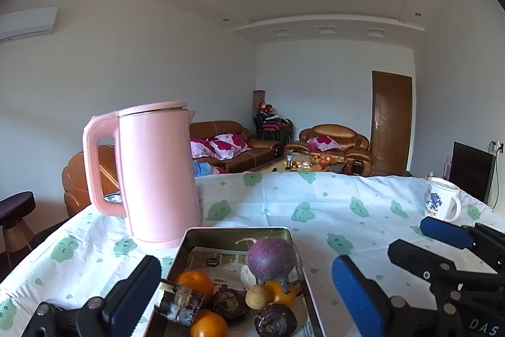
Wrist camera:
farther from camera (the pink kettle vs the white cloth at x=328, y=209) = The white cloth
width of the purple fruit at x=271, y=258 in scene = 4.6 cm
